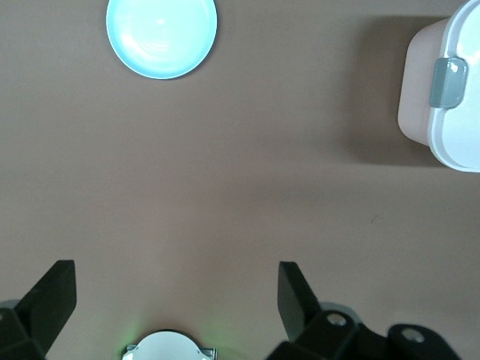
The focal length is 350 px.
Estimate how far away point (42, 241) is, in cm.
68.1
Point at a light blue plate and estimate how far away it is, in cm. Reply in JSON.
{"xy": [161, 11], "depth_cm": 58.1}
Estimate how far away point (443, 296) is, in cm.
67.8
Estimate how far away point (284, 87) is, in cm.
60.6
